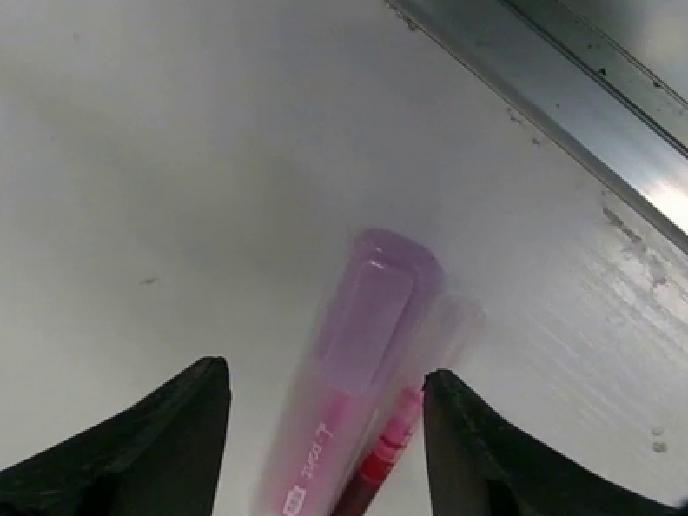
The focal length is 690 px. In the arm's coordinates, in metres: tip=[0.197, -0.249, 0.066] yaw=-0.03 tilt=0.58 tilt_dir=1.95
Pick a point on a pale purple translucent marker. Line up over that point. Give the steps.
Pale purple translucent marker: pixel (337, 412)
Where the gripper would land: (369, 312)
Error right in the image ≈ -0.009 m
Error up in the image ≈ -0.032 m
Image right, in the arm's axes = (cos(yaw), sin(yaw)) = (cos(-0.03), sin(-0.03)) = (1.000, -0.030)
Image up, in the arm's axes = (-sin(yaw), cos(yaw)) = (0.030, 1.000)
Move = error right × image right + error up × image up = -0.009 × (1.000, -0.030) + (-0.032) × (0.030, 1.000) = (-0.010, -0.032) m
Goal = tip + move = (0.197, -0.249) + (-0.010, -0.032) = (0.187, -0.281) m
Distance to move = √((-0.010)² + (-0.032)²) = 0.034 m
Lined up before moving (within 0.02 m)? 0.034 ≥ 0.02, so no
